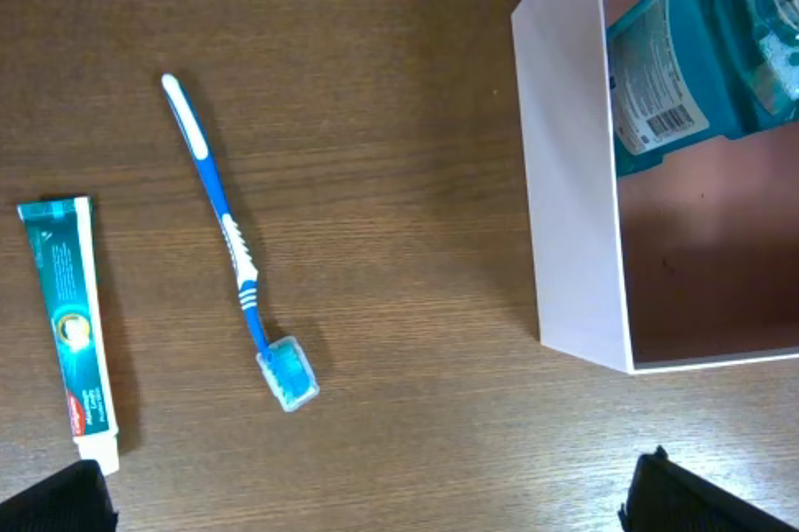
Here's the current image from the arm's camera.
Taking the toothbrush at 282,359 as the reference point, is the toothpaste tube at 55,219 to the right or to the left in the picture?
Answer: left
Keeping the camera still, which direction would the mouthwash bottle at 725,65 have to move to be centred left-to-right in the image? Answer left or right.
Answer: left
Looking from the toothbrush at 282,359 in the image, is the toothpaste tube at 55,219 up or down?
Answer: up
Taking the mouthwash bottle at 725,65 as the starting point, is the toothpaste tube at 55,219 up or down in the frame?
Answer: down
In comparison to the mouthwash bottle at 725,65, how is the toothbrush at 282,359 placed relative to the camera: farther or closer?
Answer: farther
